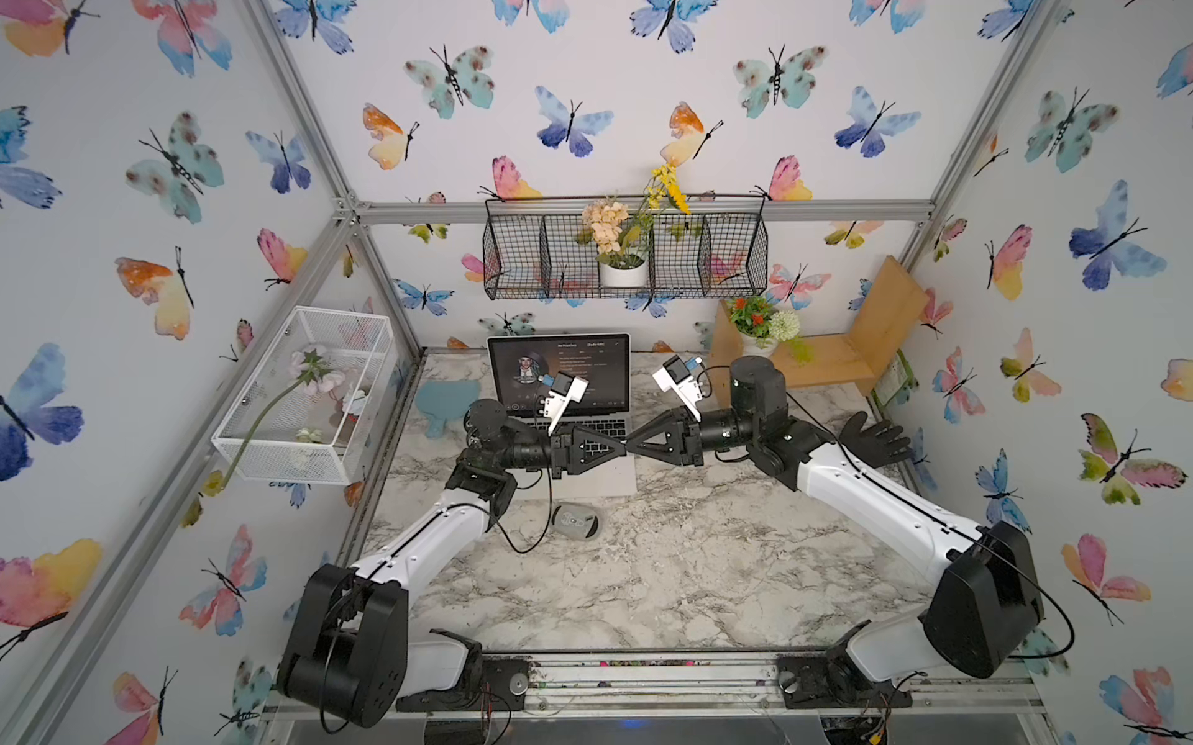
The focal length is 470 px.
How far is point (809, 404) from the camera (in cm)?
112.7
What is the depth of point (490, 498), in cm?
60.5
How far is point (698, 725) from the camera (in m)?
0.729
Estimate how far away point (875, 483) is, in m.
0.519
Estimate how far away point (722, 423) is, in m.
0.647
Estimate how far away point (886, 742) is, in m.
0.707
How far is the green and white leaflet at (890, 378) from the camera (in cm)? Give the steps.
Edge pixels: (873, 395), (907, 361)
True size ≈ 11.4 cm
Size in the image = √((907 − 873)² + (395 − 361)²) = 48 px
Depth = focal length × true size ÷ size in the image = 470 × 11.4 ÷ 48 = 111.6 cm
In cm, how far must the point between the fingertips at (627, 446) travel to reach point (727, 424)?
14.4
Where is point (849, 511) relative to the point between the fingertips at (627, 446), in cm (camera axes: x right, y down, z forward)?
25.1, 6.0, -14.0
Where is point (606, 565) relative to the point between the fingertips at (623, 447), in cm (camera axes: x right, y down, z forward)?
-2.8, 24.3, 19.4
